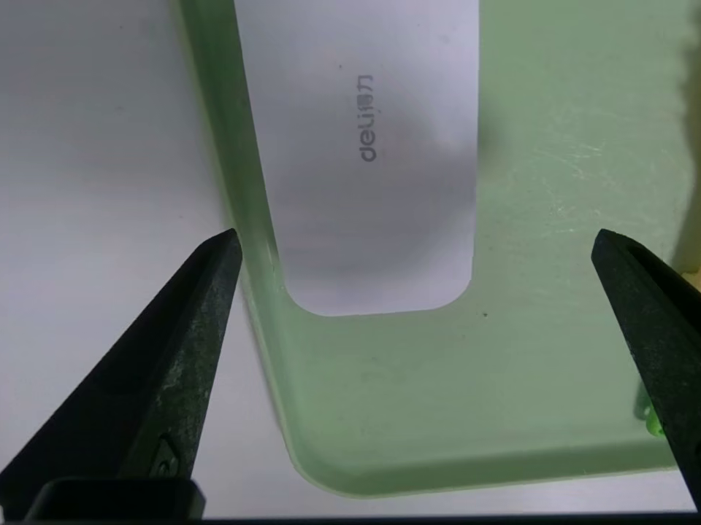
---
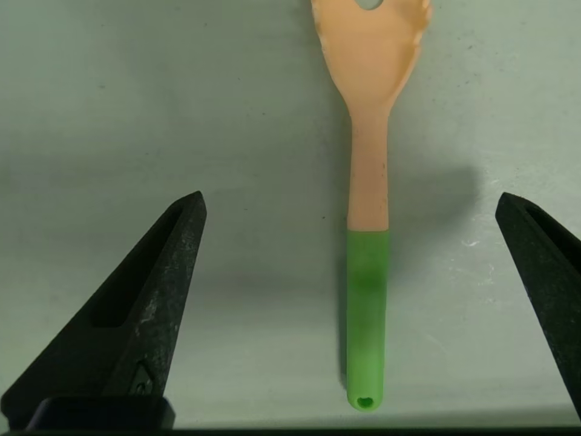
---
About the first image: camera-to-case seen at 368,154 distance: 131 mm
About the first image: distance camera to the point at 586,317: 187 mm
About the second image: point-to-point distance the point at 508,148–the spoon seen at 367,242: 61 mm
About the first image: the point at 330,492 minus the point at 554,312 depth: 52 mm
